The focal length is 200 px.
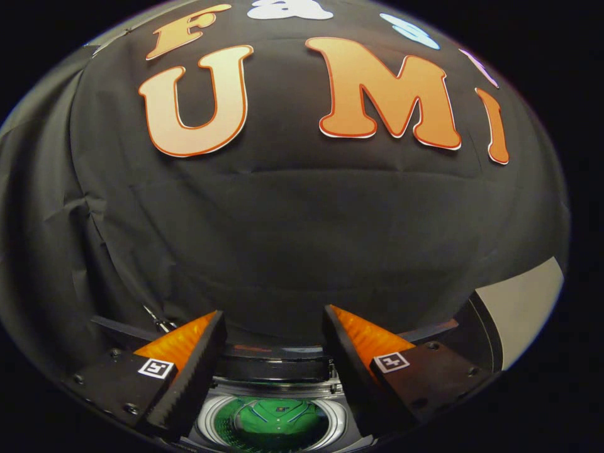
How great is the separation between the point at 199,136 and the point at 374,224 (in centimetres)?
48.0

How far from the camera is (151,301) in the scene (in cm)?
53.1

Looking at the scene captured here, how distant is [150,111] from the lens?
1.106ft

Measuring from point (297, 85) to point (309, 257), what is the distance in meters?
0.47

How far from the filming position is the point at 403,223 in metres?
0.47

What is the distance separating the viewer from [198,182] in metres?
0.44

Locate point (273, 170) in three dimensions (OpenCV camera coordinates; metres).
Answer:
(-0.060, -0.141, 0.423)

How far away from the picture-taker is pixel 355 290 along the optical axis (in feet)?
1.82

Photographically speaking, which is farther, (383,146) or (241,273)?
(241,273)

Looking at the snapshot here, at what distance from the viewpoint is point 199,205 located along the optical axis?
0.47m

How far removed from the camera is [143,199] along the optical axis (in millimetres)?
454

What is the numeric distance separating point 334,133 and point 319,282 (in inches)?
17.19

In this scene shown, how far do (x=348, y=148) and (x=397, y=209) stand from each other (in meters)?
0.20

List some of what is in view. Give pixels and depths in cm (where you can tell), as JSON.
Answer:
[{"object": "clothes", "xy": [272, 423]}, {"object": "small metal fitting", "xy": [160, 322], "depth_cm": 55.3}, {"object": "washing machine", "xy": [273, 372]}, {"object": "small square black-and-white marker", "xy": [157, 369]}]

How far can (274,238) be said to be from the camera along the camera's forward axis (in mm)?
496

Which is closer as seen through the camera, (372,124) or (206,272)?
(372,124)

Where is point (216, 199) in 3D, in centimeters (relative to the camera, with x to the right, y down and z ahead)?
(-20.5, -7.6, 45.7)
